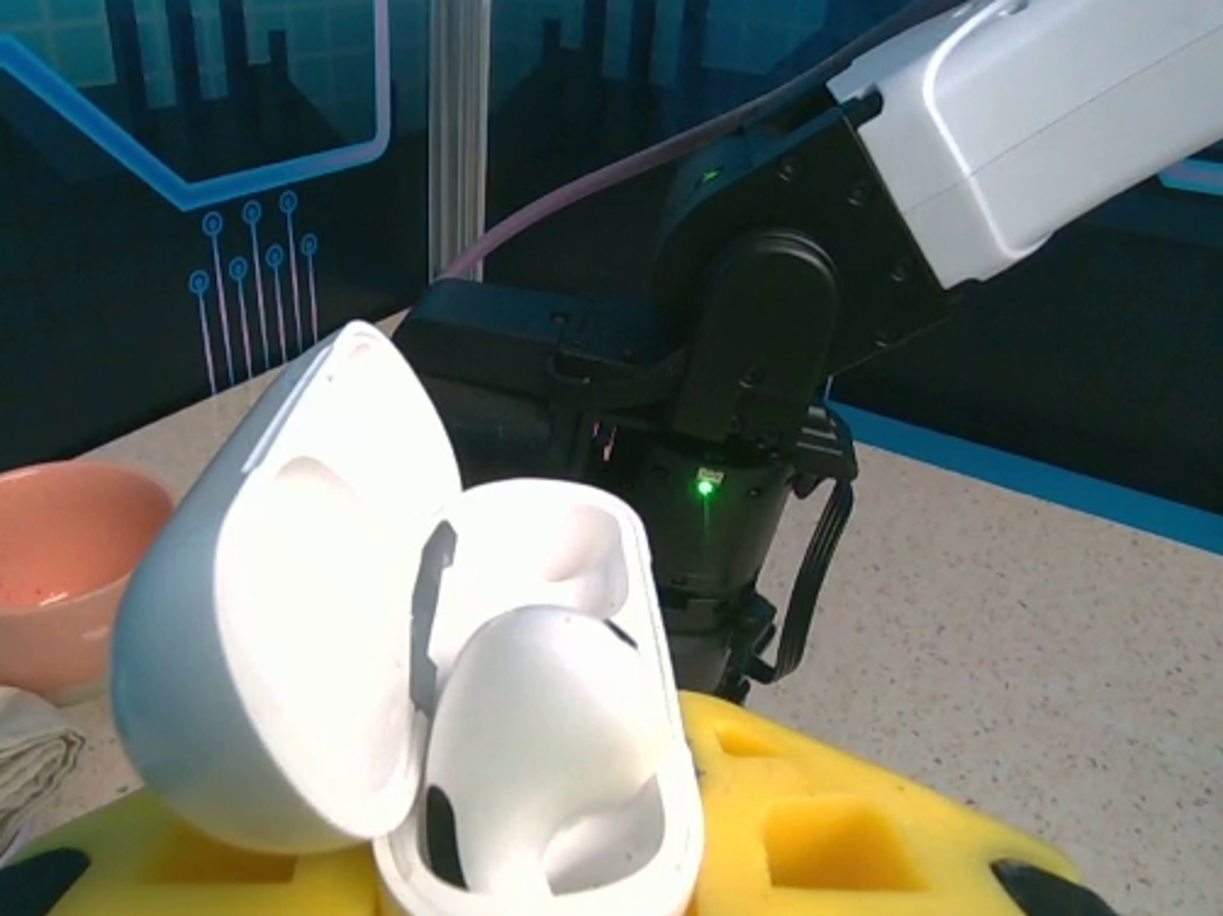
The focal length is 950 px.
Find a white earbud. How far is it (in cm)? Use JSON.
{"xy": [551, 734], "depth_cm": 5.6}
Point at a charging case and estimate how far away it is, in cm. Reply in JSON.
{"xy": [303, 607], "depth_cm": 5.8}
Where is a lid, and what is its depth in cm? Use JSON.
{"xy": [352, 468], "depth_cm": 7.6}
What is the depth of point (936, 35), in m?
0.224
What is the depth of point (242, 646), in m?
0.049
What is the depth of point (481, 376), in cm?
27.4
